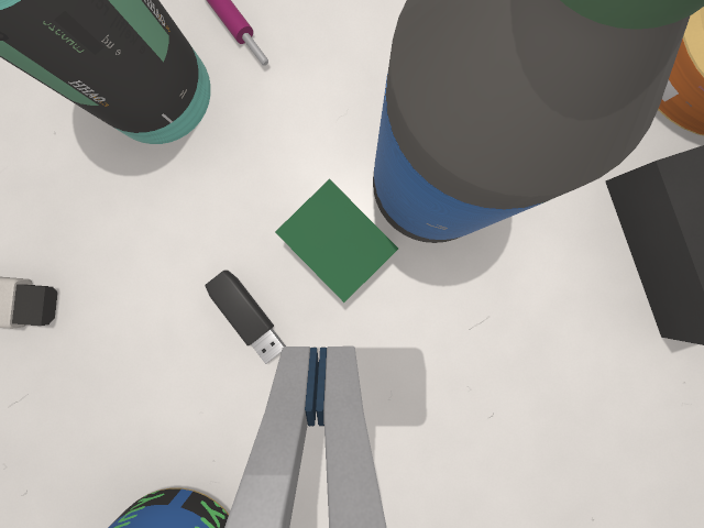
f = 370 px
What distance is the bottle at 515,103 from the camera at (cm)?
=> 6.6 cm
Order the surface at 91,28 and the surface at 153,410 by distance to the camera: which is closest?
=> the surface at 91,28
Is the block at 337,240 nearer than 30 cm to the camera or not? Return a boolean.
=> true
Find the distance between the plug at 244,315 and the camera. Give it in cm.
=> 17.8 cm
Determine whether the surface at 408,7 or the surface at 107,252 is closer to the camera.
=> the surface at 408,7
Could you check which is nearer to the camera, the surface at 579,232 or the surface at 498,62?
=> the surface at 498,62
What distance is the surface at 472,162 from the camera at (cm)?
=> 7.9 cm
